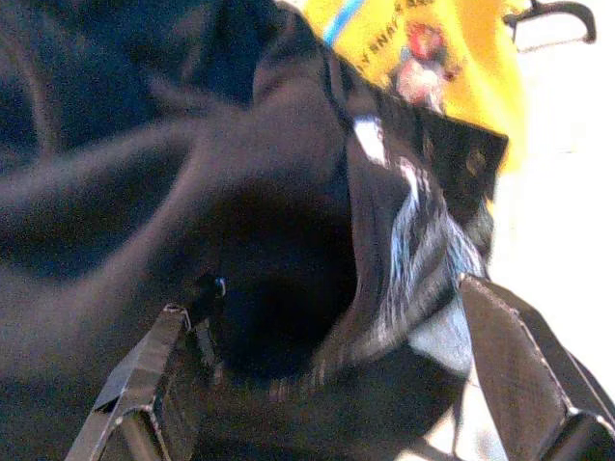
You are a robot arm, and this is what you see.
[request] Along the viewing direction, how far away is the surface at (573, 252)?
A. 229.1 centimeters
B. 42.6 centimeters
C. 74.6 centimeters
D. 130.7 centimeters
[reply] C.
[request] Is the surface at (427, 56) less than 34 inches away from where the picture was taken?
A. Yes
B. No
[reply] A.
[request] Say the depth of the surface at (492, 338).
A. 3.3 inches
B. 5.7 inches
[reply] A.
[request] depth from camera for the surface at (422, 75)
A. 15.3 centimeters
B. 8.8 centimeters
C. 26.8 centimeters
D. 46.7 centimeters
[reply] D.
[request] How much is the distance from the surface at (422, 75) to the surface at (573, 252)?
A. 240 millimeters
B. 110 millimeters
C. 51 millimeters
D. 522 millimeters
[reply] D.
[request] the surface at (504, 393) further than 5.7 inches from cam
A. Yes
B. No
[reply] B.
